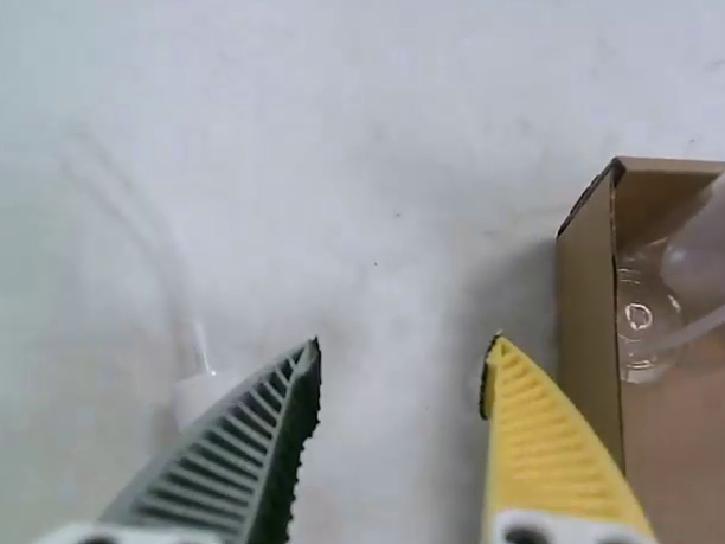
What depth does the camera see the point at (597, 429) at (inches)?
=> 5.4
What depth would a depth sensor at the camera report for the point at (511, 337) (inches)?
=> 7.2
Who is nearer to the camera, the point at (634, 88) or the point at (333, 289)?
=> point at (333, 289)
Please verify whether the lens is less than 3 inches from the point at (432, 295).
=> no
